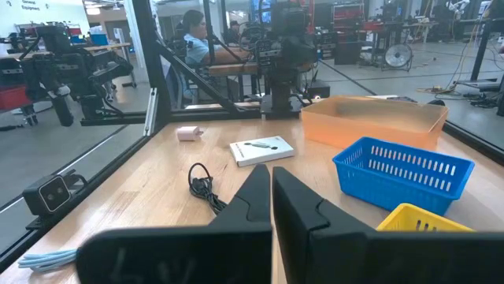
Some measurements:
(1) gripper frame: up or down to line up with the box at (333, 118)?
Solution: down
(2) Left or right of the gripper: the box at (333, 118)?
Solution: right
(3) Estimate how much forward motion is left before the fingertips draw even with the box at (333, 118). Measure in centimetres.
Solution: 41.2 cm
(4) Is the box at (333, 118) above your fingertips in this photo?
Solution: yes
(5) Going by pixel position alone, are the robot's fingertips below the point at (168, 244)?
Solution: no
